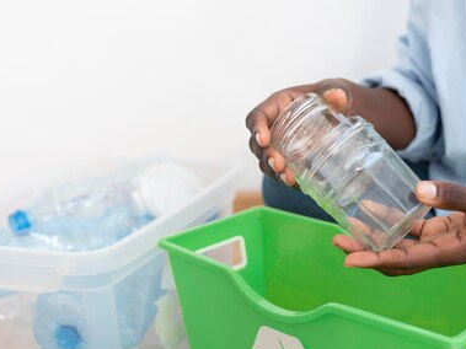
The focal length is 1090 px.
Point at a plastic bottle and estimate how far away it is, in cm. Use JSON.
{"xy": [114, 194], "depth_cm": 129.5}
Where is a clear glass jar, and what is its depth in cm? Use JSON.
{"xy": [348, 171], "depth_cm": 96.9}
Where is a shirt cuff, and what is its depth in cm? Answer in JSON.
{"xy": [417, 109], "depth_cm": 115.7}
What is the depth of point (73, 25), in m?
1.492
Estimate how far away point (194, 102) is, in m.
1.520
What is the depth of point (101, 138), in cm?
156.5
